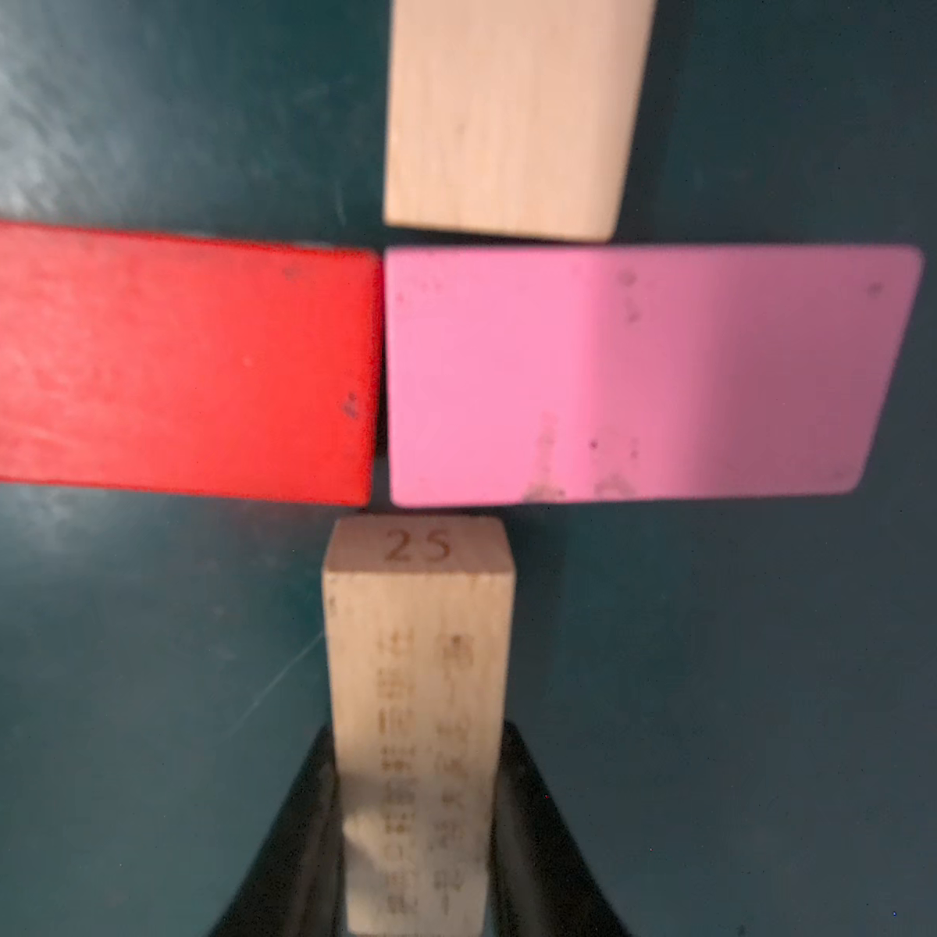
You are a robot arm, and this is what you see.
<question>Distance between the pink block at [591, 372] and the red block at [55, 356] please
A: 24 cm
B: 12 cm
C: 6 cm
D: 3 cm</question>
<answer>C</answer>
<question>What's the biggest dimension of the pink block at [591, 372]?
A: 7 cm
B: 2 cm
C: 1 cm
D: 4 cm</question>
<answer>A</answer>
<question>Find the true width of the pink block at [591, 372]. A rough figure will do.</question>
<answer>3 cm</answer>
<question>The pink block at [591, 372] is how far from the camera?
A: 6 cm
B: 10 cm</question>
<answer>A</answer>
